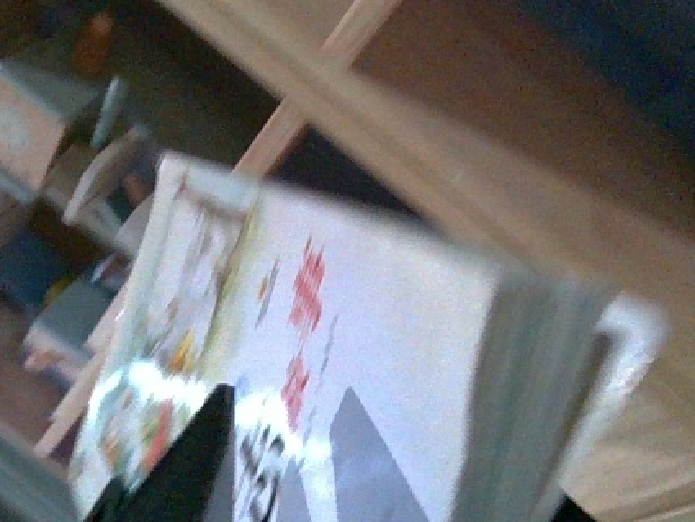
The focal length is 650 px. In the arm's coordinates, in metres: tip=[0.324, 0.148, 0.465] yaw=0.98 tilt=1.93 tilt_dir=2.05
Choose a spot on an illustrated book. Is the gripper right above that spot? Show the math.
Illustrated book: pixel (286, 336)
Where the gripper would land: (337, 422)
Error right in the image: about 0.006 m (as if seen from straight overhead; perspective puts the point's pixel left of the landing spot)
Error up in the image: about 0.022 m
Image right, in the arm's axes = (cos(yaw), sin(yaw)) = (cos(0.98), sin(0.98)) = (0.557, 0.830)
Image up, in the arm's axes = (-sin(yaw), cos(yaw)) = (-0.830, 0.557)
Move = error right * image right + error up * image up = 0.006 * (0.557, 0.830) + 0.022 * (-0.830, 0.557) = (-0.015, 0.017) m
Target = tip + move = (0.324, 0.148) + (-0.015, 0.017) = (0.309, 0.165) m
Distance to move = sqrt((-0.015)^2 + 0.017^2) = 0.023 m
Lined up (within 0.02 m)? 0.023 >= 0.02, so no
